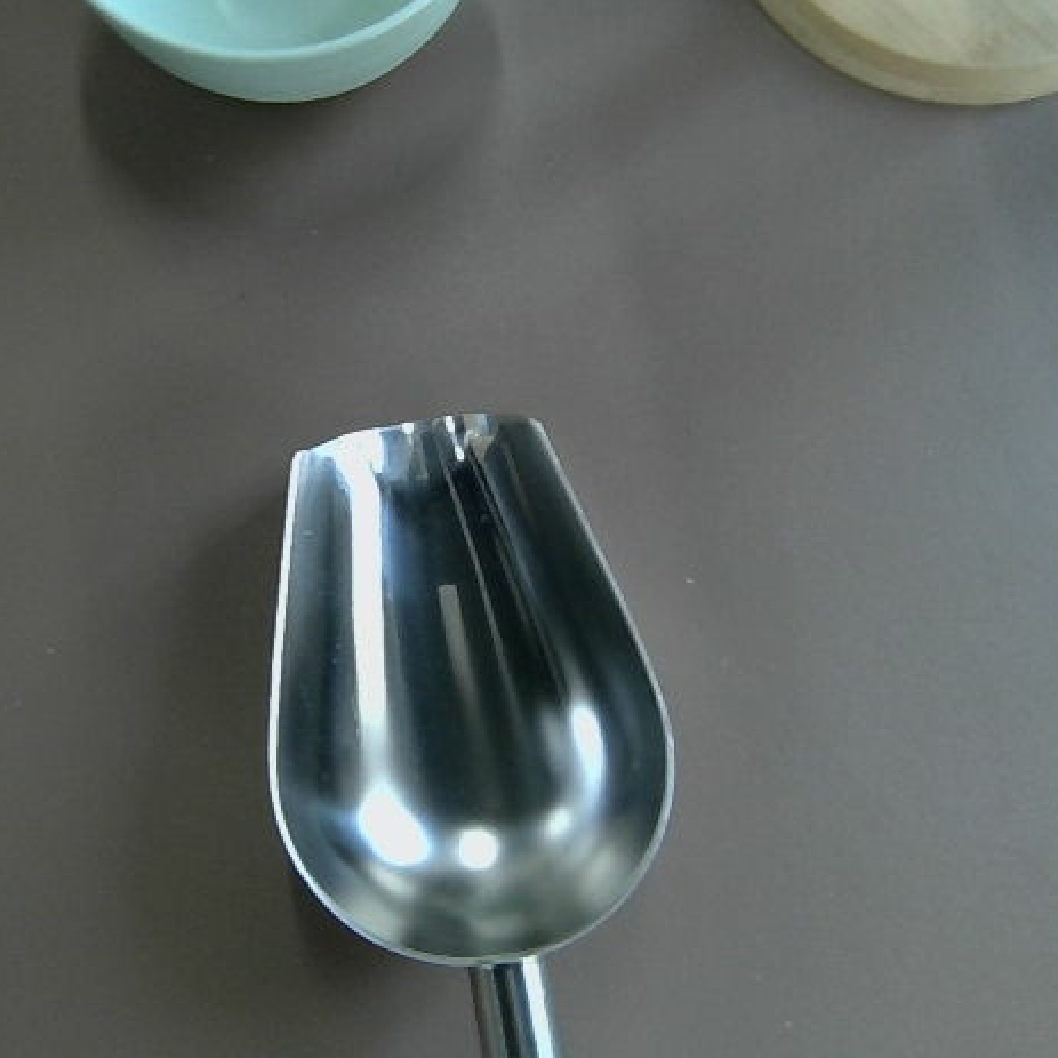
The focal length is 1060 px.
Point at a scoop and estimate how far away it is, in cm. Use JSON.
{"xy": [501, 794], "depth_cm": 26.9}
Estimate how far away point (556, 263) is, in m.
0.324
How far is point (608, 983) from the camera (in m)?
0.283
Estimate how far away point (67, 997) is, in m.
0.287
